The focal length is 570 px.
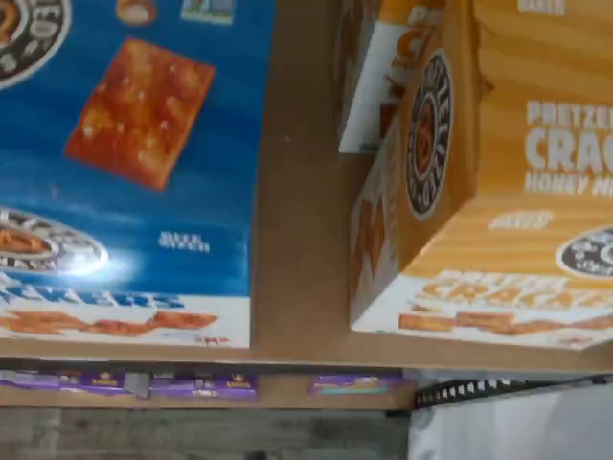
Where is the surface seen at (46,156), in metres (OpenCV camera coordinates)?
(-0.062, -0.019, 0.135)

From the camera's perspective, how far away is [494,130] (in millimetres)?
148

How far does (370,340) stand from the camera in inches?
13.53

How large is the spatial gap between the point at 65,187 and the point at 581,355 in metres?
0.319

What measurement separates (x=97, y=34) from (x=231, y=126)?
0.041 meters

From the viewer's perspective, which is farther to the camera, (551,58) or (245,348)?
(245,348)

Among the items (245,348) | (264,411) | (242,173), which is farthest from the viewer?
(264,411)

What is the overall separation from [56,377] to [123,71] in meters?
0.699

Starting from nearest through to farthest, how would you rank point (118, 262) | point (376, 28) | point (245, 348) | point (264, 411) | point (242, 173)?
point (242, 173)
point (118, 262)
point (376, 28)
point (245, 348)
point (264, 411)

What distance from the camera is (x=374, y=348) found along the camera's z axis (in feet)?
1.124

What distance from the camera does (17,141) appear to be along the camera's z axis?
0.135 meters

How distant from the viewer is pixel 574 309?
0.255 metres

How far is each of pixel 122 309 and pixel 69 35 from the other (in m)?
0.121

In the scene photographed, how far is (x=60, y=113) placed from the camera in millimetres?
137

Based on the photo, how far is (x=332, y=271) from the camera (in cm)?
35.5

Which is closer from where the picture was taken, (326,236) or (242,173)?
(242,173)

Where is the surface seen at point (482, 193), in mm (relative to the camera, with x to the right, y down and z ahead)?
(42, -12, 147)

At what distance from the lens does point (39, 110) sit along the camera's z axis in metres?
0.137

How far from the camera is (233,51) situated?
0.484ft

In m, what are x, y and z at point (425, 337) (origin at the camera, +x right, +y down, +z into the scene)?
(0.066, 0.058, 0.345)

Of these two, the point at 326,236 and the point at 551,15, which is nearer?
the point at 551,15

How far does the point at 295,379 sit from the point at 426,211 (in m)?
0.822
